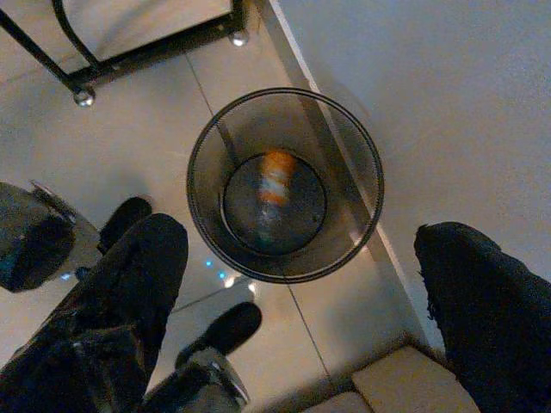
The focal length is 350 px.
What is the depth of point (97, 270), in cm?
6.9
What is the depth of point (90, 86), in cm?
62.8
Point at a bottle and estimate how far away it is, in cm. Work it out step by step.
Pixel: (278, 163)
Opposite edges: (261, 245), (281, 150)
Apparent span = √((281 - 261)² + (245 - 150)²) = 97 px
True span ≈ 18.1 cm
Distance from the camera = focal length · true span / apparent span = 350 · 18.1 / 97 = 65.3 cm
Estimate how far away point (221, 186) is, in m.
0.63
